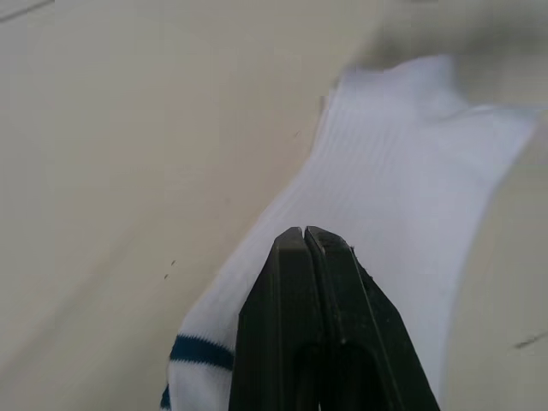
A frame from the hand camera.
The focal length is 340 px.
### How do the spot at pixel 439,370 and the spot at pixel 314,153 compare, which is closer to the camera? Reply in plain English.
The spot at pixel 439,370 is in front.

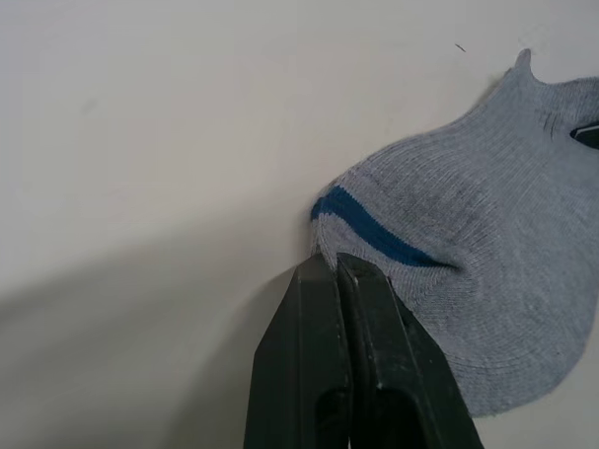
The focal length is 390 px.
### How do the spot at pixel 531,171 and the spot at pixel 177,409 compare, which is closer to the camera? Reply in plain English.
The spot at pixel 177,409 is in front.

